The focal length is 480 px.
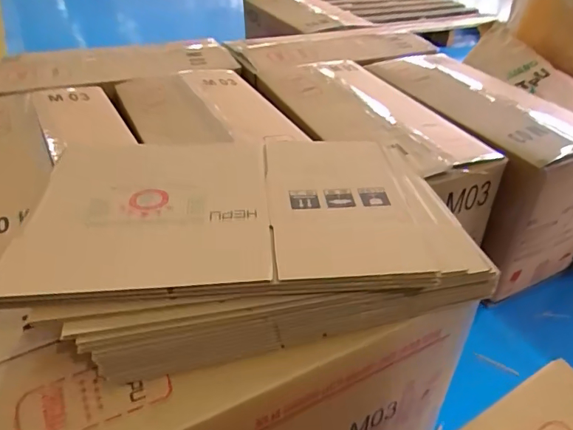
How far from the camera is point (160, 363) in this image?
1.545ft

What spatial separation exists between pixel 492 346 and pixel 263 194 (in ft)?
2.405

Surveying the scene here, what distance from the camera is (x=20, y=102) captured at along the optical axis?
0.937 meters

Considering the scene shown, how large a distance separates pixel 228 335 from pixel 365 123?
2.135 feet

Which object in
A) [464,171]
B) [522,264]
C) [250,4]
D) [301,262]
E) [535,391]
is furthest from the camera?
[250,4]

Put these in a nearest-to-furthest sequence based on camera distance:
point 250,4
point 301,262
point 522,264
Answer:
point 301,262, point 522,264, point 250,4

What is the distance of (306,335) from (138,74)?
83.0cm

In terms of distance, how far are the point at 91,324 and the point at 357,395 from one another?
32.3 centimetres

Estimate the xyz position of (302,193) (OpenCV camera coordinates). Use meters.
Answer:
(0.020, -0.026, 0.582)

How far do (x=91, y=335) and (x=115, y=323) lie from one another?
2.2 cm

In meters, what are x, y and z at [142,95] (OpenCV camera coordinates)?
(-0.308, -0.258, 1.053)

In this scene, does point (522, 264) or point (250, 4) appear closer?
point (522, 264)

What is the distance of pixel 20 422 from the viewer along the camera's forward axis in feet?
1.443

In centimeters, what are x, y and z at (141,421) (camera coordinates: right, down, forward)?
(-13.1, 18.8, 44.4)

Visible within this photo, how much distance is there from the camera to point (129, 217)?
0.545 meters

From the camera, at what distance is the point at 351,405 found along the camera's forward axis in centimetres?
59.5

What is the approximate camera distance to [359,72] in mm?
1231

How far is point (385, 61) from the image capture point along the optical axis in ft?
4.210

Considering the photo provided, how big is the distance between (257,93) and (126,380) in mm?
753

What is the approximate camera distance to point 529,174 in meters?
0.859

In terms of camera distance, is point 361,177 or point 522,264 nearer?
point 361,177

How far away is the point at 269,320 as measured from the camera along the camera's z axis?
482 mm

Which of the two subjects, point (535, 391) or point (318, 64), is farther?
point (318, 64)
